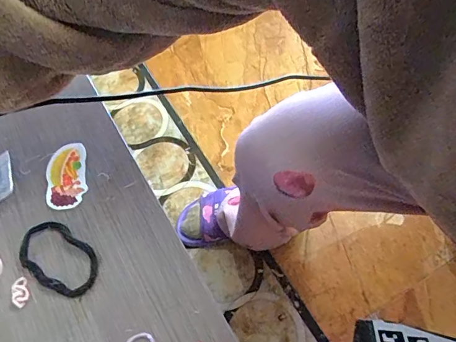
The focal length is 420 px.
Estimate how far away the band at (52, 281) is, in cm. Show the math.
Endpoints: (26, 232), (92, 287)
True size ≈ 6.6 cm
Size in the image = √((92 - 26)² + (287 - 232)²) = 86 px
Distance = focal length · true size / size in the image = 420 · 6.6 / 86 = 32.2 cm
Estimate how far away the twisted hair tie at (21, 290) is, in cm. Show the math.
Endpoints: (20, 277), (20, 308)
True size ≈ 2.4 cm
Size in the image = 308 - 277 = 31 px
Distance = focal length · true size / size in the image = 420 · 2.4 / 31 = 32.5 cm
